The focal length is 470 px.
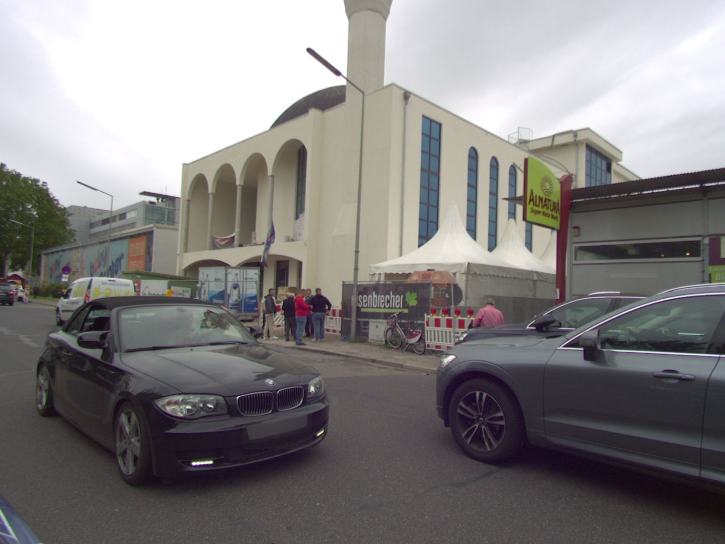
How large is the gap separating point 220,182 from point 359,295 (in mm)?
29424

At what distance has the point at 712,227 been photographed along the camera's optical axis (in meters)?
13.0

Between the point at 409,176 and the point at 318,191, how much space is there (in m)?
5.69

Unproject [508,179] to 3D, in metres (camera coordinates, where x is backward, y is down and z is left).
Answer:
(-31.00, -5.94, -9.64)

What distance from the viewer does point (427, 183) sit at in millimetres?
25267

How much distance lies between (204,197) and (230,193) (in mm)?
2442

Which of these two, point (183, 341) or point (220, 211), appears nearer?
point (183, 341)

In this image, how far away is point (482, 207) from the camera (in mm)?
28779

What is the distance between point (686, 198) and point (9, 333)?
20.6 m

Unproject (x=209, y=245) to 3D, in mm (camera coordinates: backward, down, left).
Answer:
(-36000, -1979, 11569)

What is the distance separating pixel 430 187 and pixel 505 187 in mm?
8064

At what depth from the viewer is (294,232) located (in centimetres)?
3129

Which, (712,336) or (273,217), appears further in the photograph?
(273,217)

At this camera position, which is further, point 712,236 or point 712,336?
point 712,236

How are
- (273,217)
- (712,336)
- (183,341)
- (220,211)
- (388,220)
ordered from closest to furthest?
(712,336), (183,341), (388,220), (273,217), (220,211)

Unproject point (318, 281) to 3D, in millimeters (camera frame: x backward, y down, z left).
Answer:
(-26581, 515, 2457)

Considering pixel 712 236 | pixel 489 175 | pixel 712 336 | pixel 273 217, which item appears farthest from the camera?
pixel 273 217

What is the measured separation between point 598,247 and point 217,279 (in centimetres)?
1555

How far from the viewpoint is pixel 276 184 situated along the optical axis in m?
32.6

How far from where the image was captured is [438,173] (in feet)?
85.0

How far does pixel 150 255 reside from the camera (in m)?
44.3

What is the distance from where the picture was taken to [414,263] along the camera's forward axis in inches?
744

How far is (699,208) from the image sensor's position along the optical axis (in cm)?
1321
